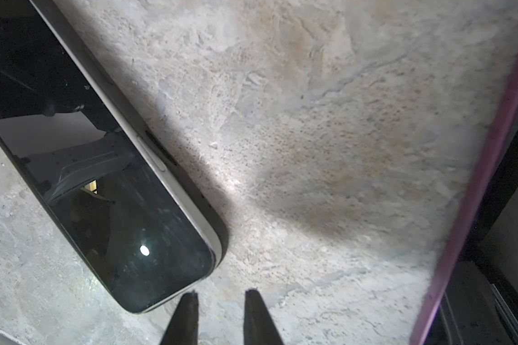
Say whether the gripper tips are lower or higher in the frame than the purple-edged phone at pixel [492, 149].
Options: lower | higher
lower
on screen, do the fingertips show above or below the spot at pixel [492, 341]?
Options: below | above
above
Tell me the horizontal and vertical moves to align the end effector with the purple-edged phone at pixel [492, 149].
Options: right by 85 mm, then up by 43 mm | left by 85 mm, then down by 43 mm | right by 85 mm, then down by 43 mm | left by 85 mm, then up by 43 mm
right by 85 mm, then up by 43 mm
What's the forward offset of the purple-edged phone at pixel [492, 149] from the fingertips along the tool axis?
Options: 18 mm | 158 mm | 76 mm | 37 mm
18 mm
